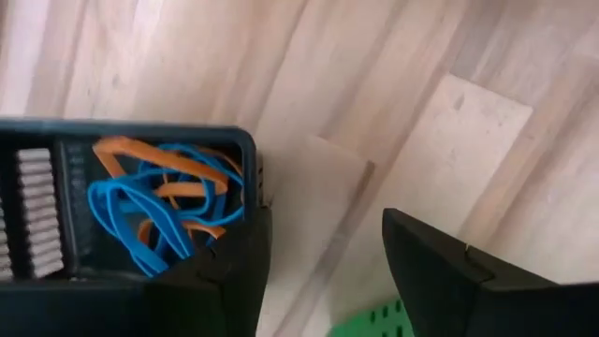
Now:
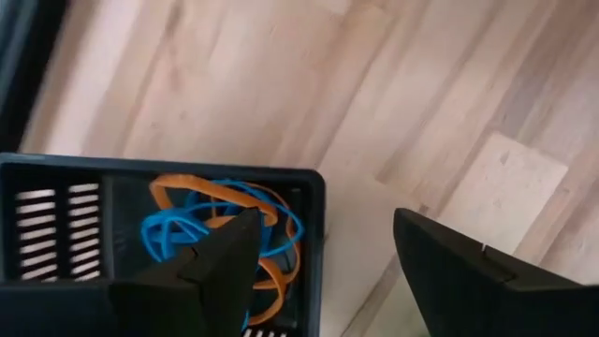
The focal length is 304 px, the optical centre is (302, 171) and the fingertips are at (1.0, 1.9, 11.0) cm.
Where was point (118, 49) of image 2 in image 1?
[42, 7]
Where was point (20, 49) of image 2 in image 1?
out of view
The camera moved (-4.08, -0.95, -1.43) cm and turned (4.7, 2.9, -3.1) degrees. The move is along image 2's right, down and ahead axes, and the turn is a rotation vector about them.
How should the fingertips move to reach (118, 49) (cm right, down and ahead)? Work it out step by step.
In image 1: (42, 7)
Lens distortion: small
Corrected for the turn = (42, 7) rotated by (-4.7, -2.9, 3.1) degrees = (35, 18)
Shift in x = 35 − 118 = -83 px
Pixels from centre = 35 − 302 = -267 px
Depth = (focal length × move right − pixels from centre × move ahead) ÷ shift = (304 × (-4.08) − (-267) × (-1.43)) ÷ (-83) = (-1240.32 − 381.81) ÷ (-83) = -1622.13 ÷ (-83) = 19.5 cm
Right of the camera = (x − centre x) × depth ÷ focal length = (118 − 302) × 19.5 ÷ 304 = -11.8 cm
Down from the camera = (y − centre y) × depth ÷ focal length = (49 − 171) × 19.5 ÷ 304 = -7.8 cm
From the fingertips = (right, down, depth) − fingertips = (-11.8, -7.8, 19.5) − (1.0, 1.9, 11.0) = (-12.8, -9.7, 8.5) cm
If I closed now, would that point be between the fingertips? no
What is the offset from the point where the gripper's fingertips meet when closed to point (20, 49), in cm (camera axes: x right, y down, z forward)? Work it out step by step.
In image 1: out of view, so can't triangulate
Depth ≈ 18.6 cm
Right of the camera ≈ -17.5 cm
Down from the camera ≈ -7.6 cm
From the fingertips = (right, down, depth) − fingertips = (-17.5, -7.6, 18.6) − (1.0, 1.9, 11.0) = (-18.5, -9.5, 7.6) cm
If I closed now, would that point be between the fingertips? no
